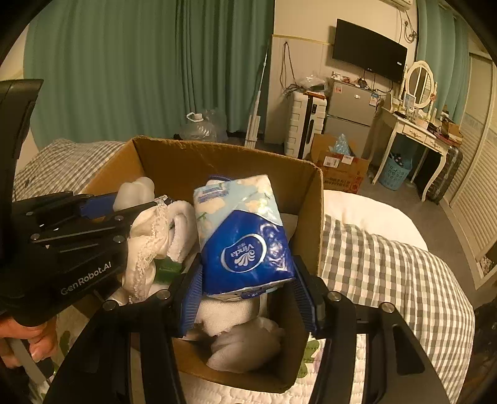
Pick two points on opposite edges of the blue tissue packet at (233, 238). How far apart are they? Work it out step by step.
Real span ≈ 4.6 cm
Edges: (199, 243), (284, 233)
Apparent span = √((284 - 199)² + (243 - 233)²) = 86 px
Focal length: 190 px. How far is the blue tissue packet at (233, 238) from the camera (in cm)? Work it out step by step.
Depth = focal length · real span / apparent span = 190 · 4.6 / 86 = 10.2 cm
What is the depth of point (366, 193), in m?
1.41
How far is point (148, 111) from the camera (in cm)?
130.1
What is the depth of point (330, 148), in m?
1.29
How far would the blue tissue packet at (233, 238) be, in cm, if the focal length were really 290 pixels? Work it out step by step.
Depth = focal length · real span / apparent span = 290 · 4.6 / 86 = 15.5 cm
